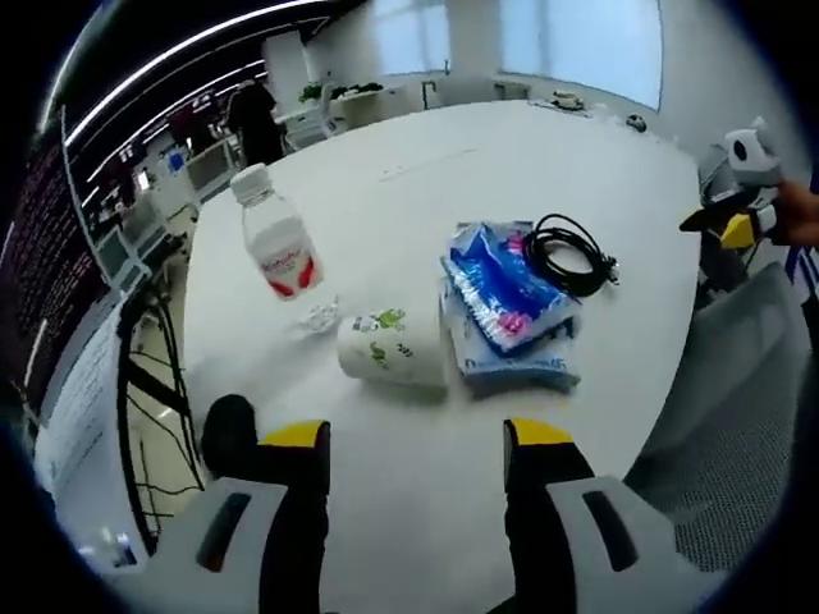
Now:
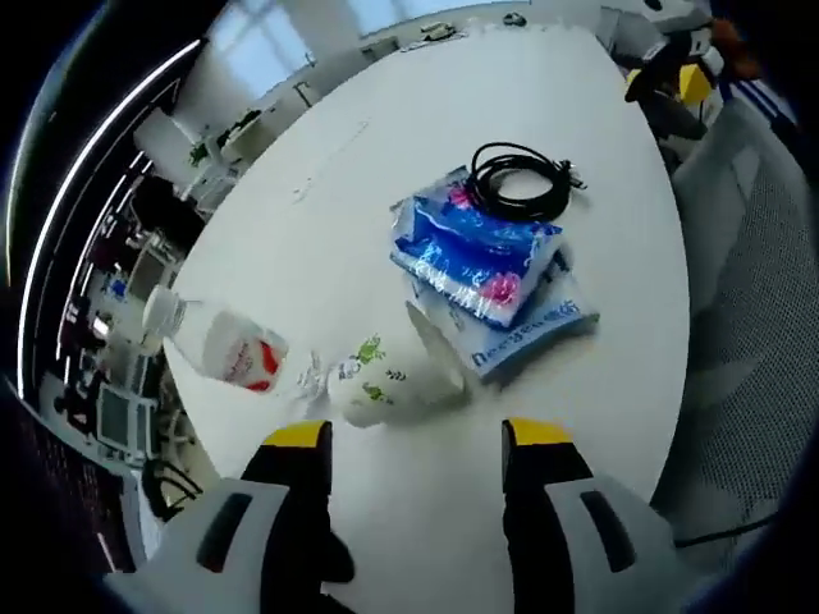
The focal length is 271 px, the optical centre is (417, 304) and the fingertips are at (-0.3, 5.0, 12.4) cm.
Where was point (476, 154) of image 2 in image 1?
[545, 218]
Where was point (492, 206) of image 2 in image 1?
[537, 263]
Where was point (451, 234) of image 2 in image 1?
[496, 265]
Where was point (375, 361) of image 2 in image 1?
[393, 330]
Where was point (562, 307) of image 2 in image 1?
[553, 361]
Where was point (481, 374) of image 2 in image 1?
[466, 373]
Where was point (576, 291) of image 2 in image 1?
[570, 354]
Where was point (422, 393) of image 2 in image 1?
[415, 373]
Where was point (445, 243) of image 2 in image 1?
[488, 270]
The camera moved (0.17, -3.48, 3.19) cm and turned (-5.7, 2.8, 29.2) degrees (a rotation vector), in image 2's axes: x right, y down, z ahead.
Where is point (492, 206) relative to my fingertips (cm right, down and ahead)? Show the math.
In image 1: (537, 263)
Lens distortion: too large to triangulate
Depth ≈ 23.9 cm
Right of the camera ≈ 7.1 cm
Down from the camera ≈ -9.3 cm
From the fingertips = (right, down, depth) - fingertips = (7.1, -9.3, 23.9) - (-0.3, 5.0, 12.4) = (7.4, -14.3, 11.5) cm
If I closed now, would that point be between the fingertips? no
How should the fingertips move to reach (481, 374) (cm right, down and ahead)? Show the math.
In image 1: (466, 373)
Lens distortion: small
Without the rotation = (466, 373) rotated by (5.7, -2.8, -29.2) degrees = (472, 317)
Shift in y = 317 - 374 = -57 px
Pixels from centre = 317 - 304 = 13 px
Depth = (focal length × move down - pixels from centre × move ahead) / shift = (271 × (-3.48) - 13 × 3.19) / (-57) = (-943.08 - 41.47) / (-57) = -984.55 / (-57) = 17.3 cm
Right of the camera ≈ 4.3 cm
Down from the camera ≈ 4.6 cm
From the fingertips = (right, down, depth) - fingertips = (4.3, 4.6, 17.3) - (-0.3, 5.0, 12.4) = (4.6, -0.4, 4.9) cm
If I closed now, would that point be between the fingertips? no
